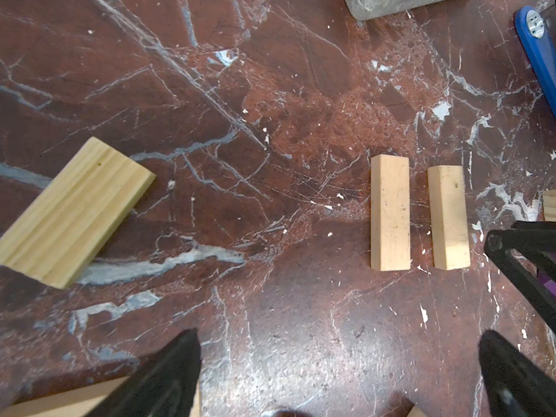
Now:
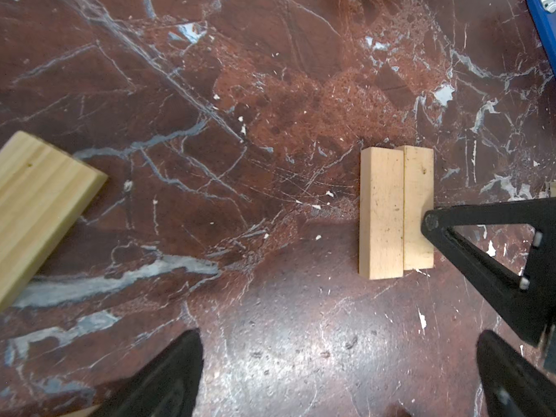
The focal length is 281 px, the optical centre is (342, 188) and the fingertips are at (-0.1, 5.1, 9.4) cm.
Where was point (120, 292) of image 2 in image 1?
[162, 275]
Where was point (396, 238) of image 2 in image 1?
[404, 234]
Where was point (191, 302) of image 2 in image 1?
[220, 287]
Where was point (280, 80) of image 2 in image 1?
[298, 97]
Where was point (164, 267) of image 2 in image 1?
[199, 255]
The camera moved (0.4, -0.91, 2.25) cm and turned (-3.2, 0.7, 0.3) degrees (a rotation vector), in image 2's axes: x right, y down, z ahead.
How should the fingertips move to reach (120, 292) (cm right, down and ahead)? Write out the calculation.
Same point in image 1: (162, 275)
Lens distortion: small
With the camera's turn undone = (162, 275) rotated by (3.2, -0.7, -0.3) degrees = (160, 260)
Shift in x = 160 - 120 = 40 px
Pixels from centre = 160 - 342 = -182 px
Depth = (focal length · move right - pixels from centre · move ahead) / shift = (281 · 0.4 - (-182) · 2.25) / 40 = (112.4 - (-409.5)) / 40 = 521.9 / 40 = 13.0 cm
Right of the camera ≈ -10.3 cm
Down from the camera ≈ 4.5 cm
From the fingertips = (right, down, depth) - fingertips = (-10.3, 4.5, 13.0) - (-0.1, 5.1, 9.4) = (-10.2, -0.6, 3.6) cm
Is that point where the fingertips would close? no
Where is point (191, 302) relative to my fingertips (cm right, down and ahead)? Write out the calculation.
Same point in image 1: (220, 287)
Lens distortion: small
With the camera's turn undone = (220, 287) rotated by (3.2, -0.7, -0.3) degrees = (219, 271)
Shift in y = 271 - 302 = -31 px
Pixels from centre = 271 - 188 = 83 px
Depth = (focal length · move down - pixels from centre · move ahead) / shift = (281 · (-0.91) - 83 · 2.25) / (-31) = (-255.71 - 186.75) / (-31) = -442.46 / (-31) = 14.3 cm
Right of the camera ≈ -7.7 cm
Down from the camera ≈ 5.4 cm
From the fingertips = (right, down, depth) - fingertips = (-7.7, 5.4, 14.3) - (-0.1, 5.1, 9.4) = (-7.6, 0.3, 4.9) cm
Is that point where the fingertips would close? no
